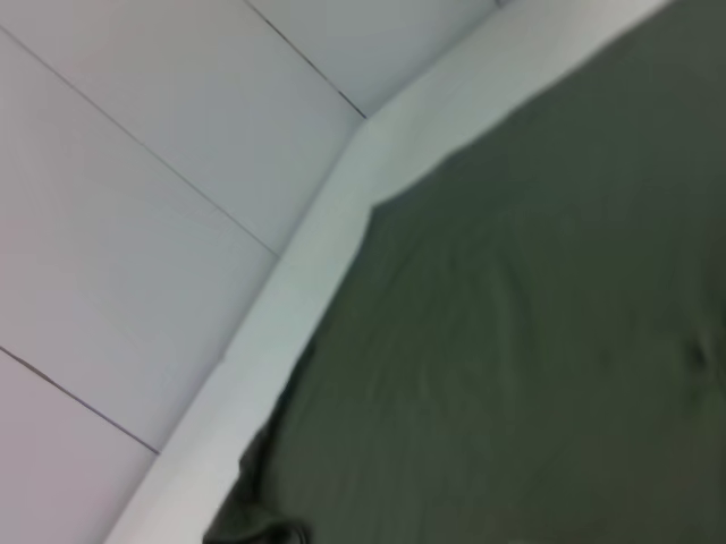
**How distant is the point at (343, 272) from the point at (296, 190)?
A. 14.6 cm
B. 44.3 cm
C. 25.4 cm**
B

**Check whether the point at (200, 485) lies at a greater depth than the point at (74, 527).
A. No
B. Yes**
A

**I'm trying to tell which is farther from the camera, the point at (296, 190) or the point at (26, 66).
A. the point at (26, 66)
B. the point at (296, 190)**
B

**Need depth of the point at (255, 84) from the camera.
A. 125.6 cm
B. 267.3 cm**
A

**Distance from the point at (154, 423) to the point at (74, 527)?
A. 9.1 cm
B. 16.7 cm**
B

